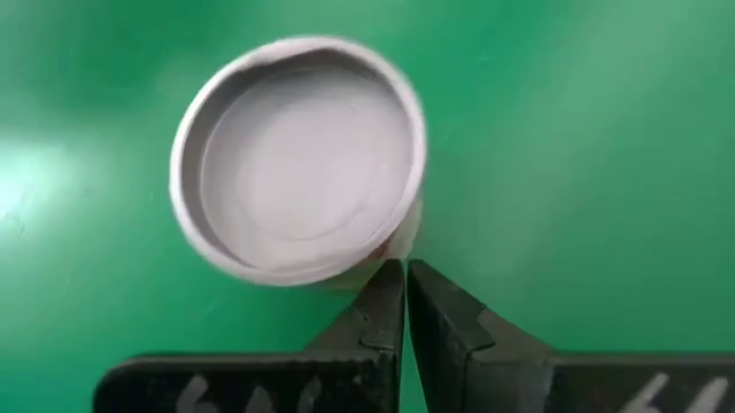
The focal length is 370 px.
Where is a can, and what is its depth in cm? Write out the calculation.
Location: (300, 148)
Opposite edges: (170, 161), (425, 161)
Apparent span = 425 − 170 = 255 px
Real span ≈ 6.6 cm
Depth = focal length × real span ÷ apparent span = 370 × 6.6 ÷ 255 = 9.6 cm
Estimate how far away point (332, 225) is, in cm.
9.3
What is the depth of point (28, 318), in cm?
14.7
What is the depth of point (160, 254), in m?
0.148
